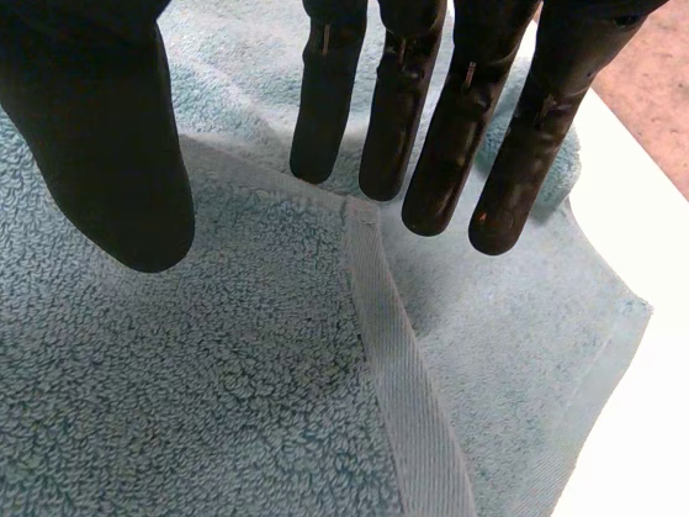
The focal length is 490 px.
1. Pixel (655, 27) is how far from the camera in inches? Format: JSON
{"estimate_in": 20.4}
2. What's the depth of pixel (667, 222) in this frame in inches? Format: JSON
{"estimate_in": 18.9}
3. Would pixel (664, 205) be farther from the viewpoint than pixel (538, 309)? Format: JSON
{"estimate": true}
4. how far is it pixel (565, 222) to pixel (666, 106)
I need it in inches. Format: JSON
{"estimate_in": 13.8}
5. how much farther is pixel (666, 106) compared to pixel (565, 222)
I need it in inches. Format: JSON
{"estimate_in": 9.4}
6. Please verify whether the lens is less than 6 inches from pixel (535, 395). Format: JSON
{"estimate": false}
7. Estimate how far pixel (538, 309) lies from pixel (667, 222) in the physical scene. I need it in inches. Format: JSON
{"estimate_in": 13.2}
